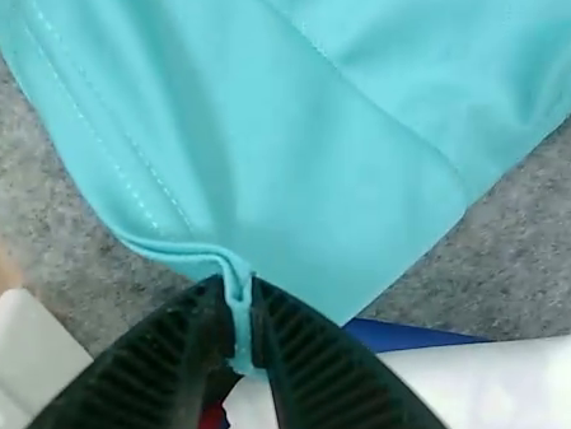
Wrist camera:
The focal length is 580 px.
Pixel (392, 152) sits 19.1 centimeters from the camera.
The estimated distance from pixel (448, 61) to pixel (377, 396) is 12.5 centimeters.
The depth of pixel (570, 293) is 23.1 centimeters.
